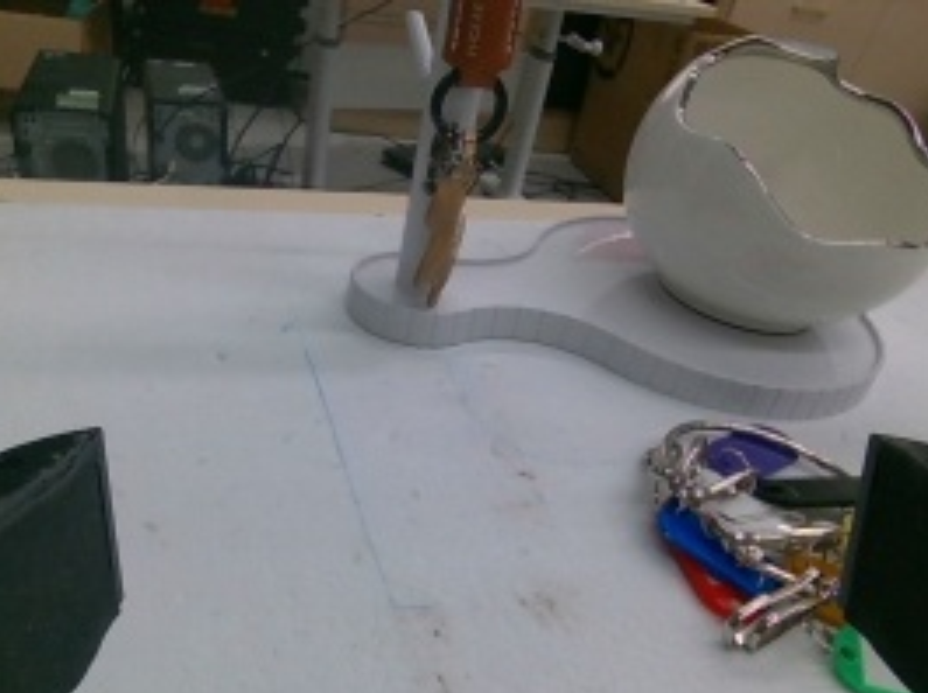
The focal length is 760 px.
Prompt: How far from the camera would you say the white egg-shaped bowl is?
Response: 14.5 inches.

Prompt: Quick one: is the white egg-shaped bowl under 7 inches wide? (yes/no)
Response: Yes.

